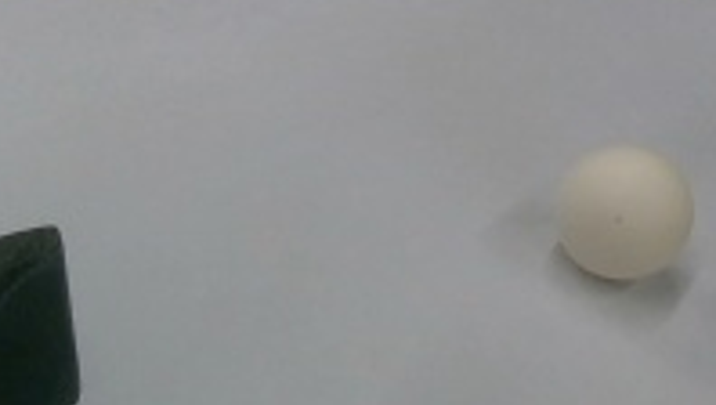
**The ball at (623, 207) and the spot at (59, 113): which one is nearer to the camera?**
the ball at (623, 207)

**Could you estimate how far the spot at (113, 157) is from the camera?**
271 mm

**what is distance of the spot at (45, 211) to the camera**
245 mm

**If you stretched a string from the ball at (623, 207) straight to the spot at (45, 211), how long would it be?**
174 mm

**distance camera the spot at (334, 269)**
236 mm

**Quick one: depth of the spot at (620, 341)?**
222 mm

